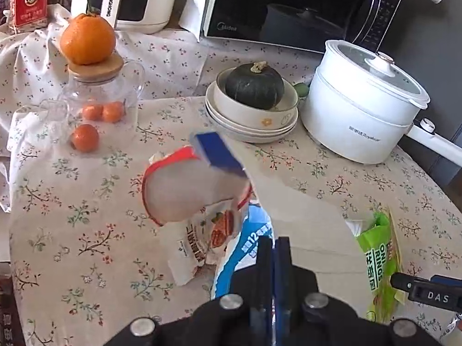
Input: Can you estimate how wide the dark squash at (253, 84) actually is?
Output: 9.6 centimetres
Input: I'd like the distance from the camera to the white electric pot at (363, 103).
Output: 45.5 centimetres
